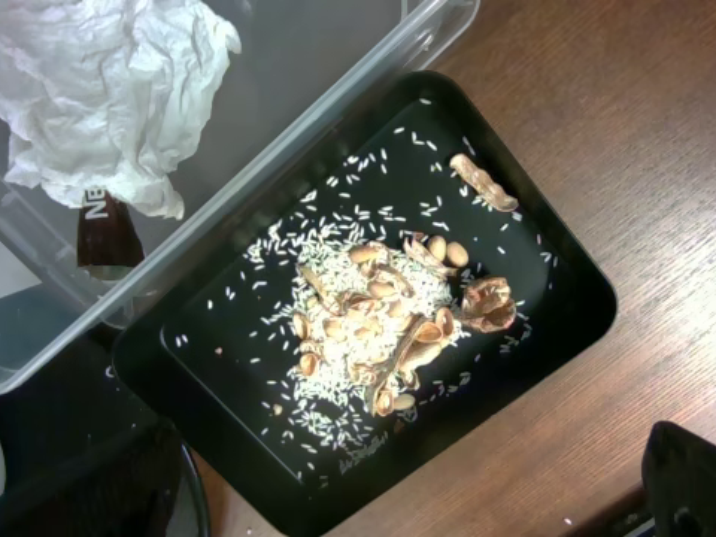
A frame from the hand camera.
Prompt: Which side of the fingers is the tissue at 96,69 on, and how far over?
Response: For the tissue at 96,69: 15.7cm left.

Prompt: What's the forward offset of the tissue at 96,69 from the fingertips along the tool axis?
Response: About 18.5cm along the axis.

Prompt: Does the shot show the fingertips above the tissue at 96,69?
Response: No.

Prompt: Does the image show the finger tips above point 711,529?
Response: Yes.

